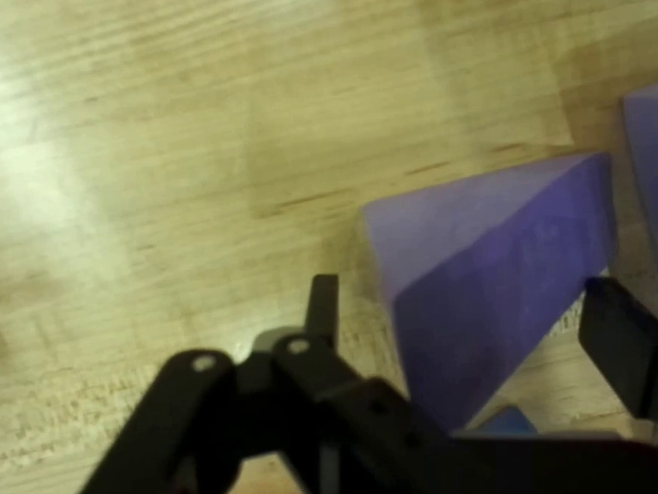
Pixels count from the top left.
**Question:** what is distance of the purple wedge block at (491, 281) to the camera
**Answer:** 12.7 cm

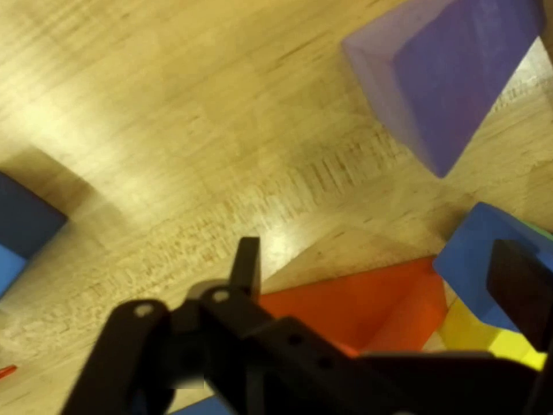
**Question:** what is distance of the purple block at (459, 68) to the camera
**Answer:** 13.1 cm

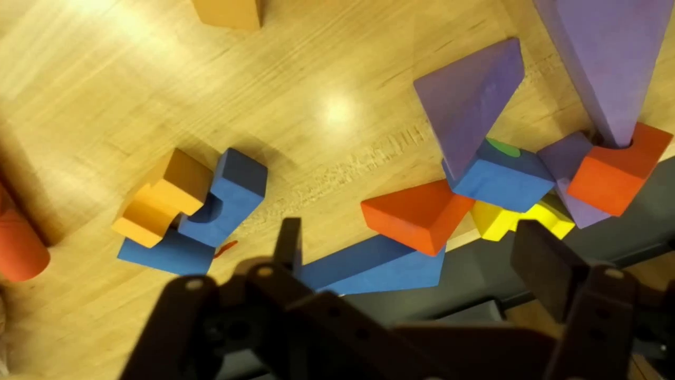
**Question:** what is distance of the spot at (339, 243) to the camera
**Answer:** 39.9 cm

